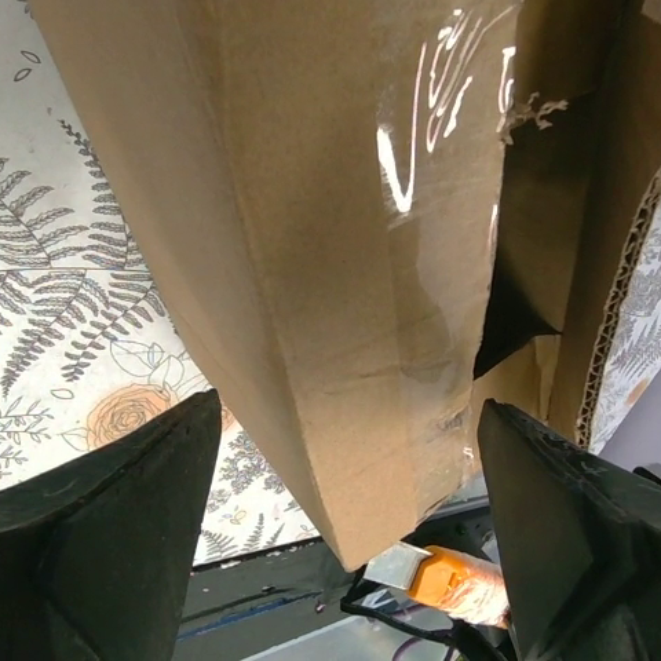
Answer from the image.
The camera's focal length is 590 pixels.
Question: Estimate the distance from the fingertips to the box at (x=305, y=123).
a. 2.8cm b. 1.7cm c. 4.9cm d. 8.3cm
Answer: d

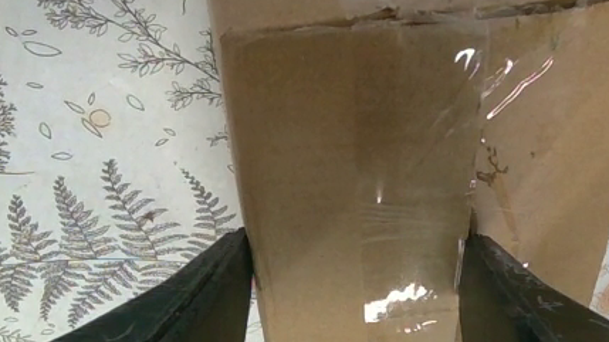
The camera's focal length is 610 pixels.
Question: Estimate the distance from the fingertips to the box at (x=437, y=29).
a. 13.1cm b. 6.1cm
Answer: b

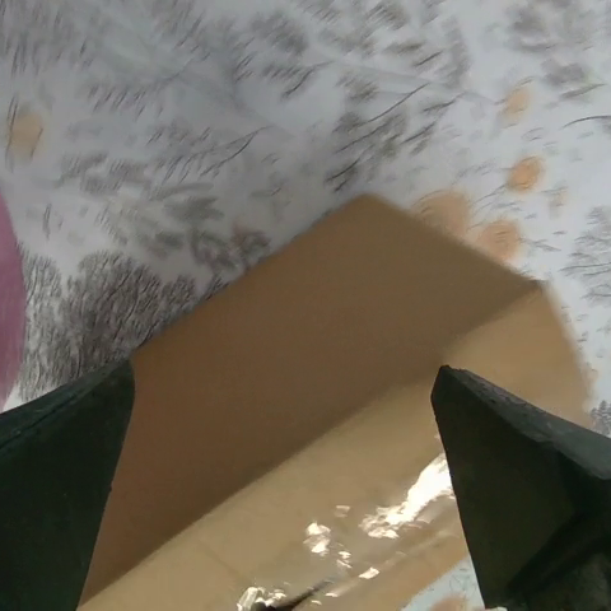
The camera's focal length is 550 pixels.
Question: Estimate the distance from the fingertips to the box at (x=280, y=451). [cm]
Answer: 2.3cm

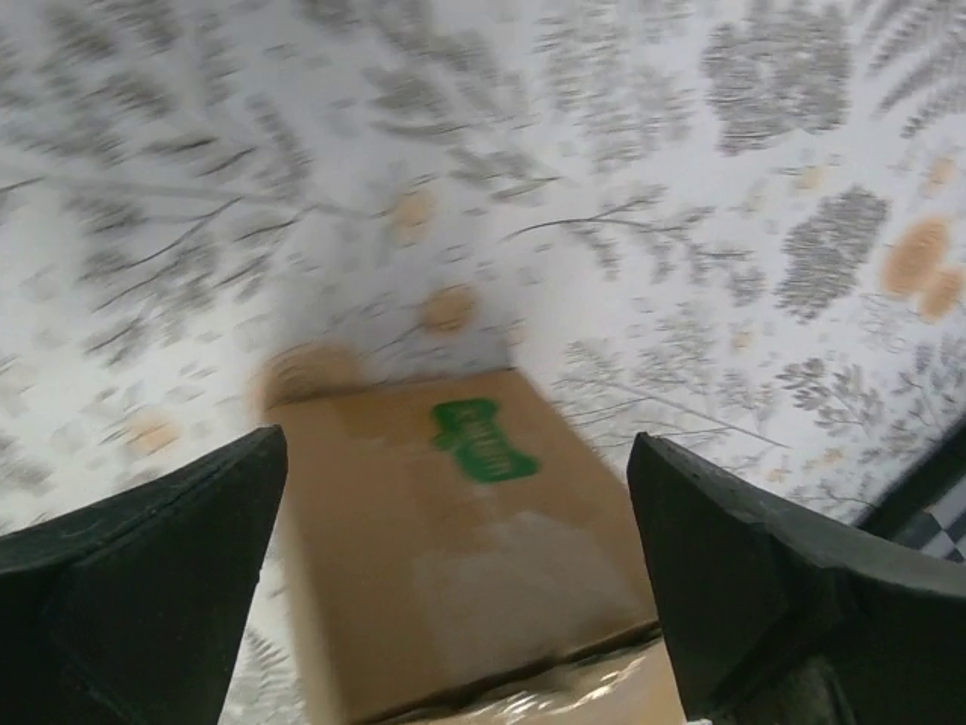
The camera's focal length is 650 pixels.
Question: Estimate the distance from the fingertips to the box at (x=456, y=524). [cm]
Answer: 2.9cm

